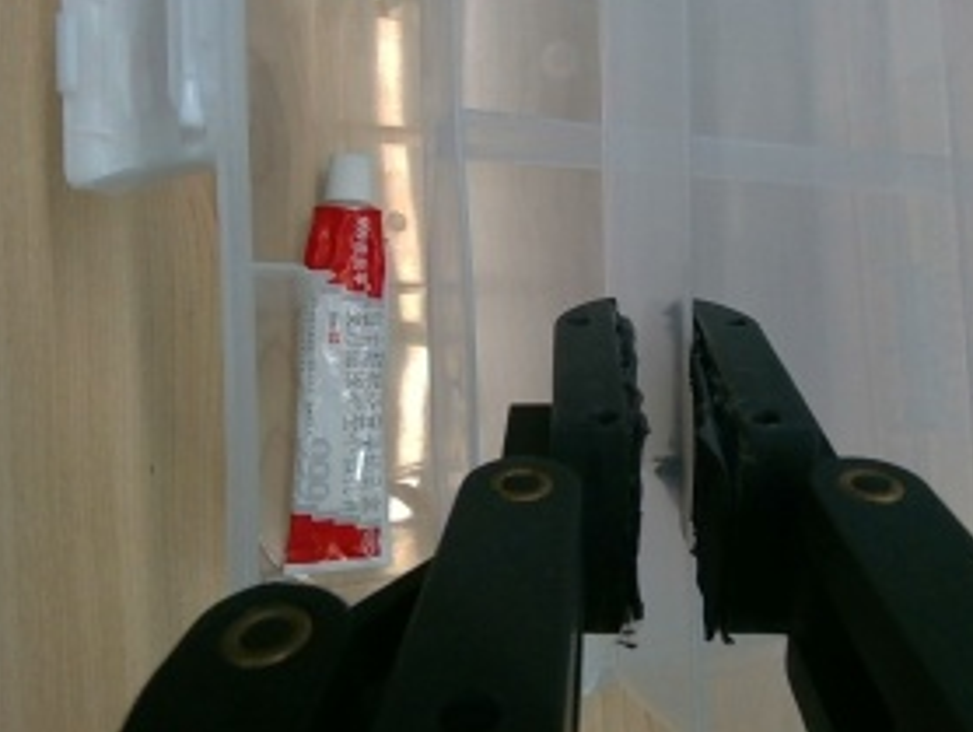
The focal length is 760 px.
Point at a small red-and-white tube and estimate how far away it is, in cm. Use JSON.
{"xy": [337, 383], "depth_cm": 24.1}
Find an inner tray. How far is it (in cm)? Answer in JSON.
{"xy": [638, 159], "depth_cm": 13.1}
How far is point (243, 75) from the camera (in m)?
0.16
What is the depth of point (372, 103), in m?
0.27
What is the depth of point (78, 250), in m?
0.23
